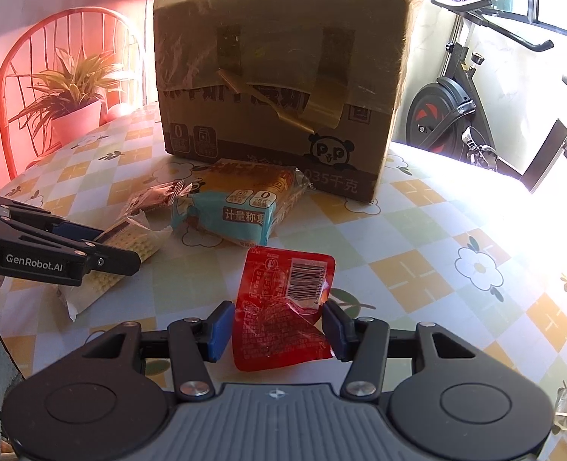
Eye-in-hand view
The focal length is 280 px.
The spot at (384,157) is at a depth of 25.2 cm.
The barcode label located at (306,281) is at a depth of 15.6 cm.
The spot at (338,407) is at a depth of 4.9 cm.
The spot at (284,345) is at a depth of 12.6 cm.
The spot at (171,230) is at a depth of 22.4 cm.
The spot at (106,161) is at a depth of 36.8 cm.
